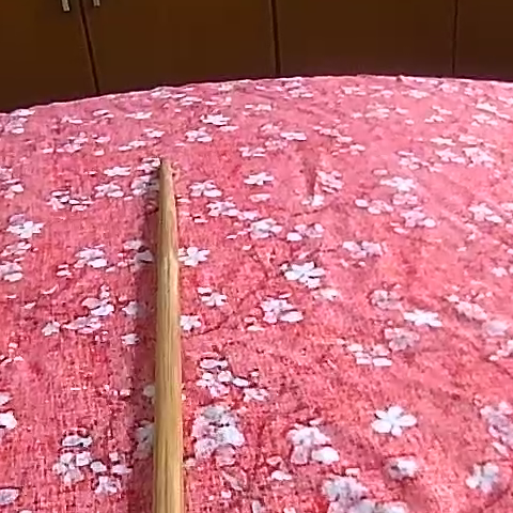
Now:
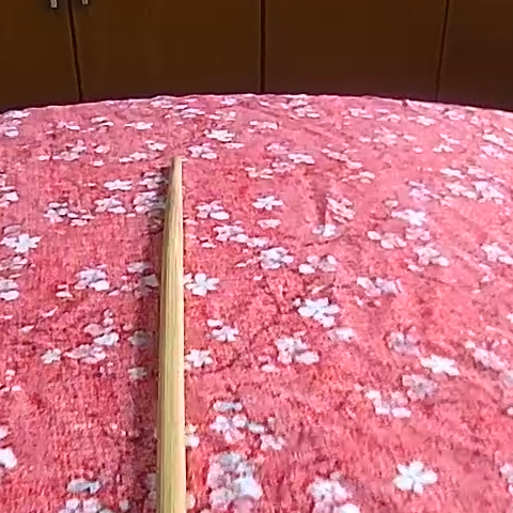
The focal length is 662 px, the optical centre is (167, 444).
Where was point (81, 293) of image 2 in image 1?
[80, 271]
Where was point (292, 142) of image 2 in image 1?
[285, 122]
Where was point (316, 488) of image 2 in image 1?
[296, 434]
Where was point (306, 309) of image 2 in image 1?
[292, 273]
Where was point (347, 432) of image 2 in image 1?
[328, 382]
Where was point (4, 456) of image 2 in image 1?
[6, 419]
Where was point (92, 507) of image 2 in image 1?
[84, 459]
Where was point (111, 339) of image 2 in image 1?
[107, 310]
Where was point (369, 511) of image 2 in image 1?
[346, 453]
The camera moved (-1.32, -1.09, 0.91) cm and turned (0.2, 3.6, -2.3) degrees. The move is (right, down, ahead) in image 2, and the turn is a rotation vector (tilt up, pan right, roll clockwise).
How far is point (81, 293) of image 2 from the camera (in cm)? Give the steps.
Same point in image 1: (80, 271)
Lens distortion: too large to triangulate
Estimated depth ≈ 20.0 cm
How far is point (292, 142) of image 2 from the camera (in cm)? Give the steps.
Same point in image 1: (285, 122)
Lens distortion: too large to triangulate
Estimated depth ≈ 26.8 cm
